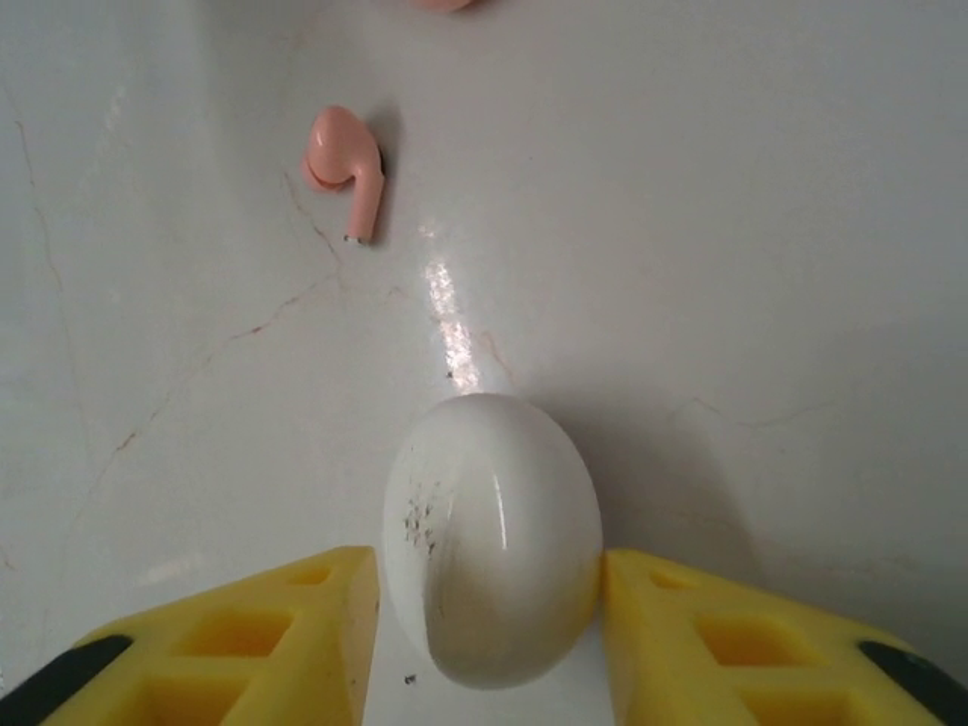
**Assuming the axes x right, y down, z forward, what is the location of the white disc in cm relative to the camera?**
(0.2, 2.6, 8.8)

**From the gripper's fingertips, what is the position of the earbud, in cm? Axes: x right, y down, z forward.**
(-3.3, -8.2, 4.4)

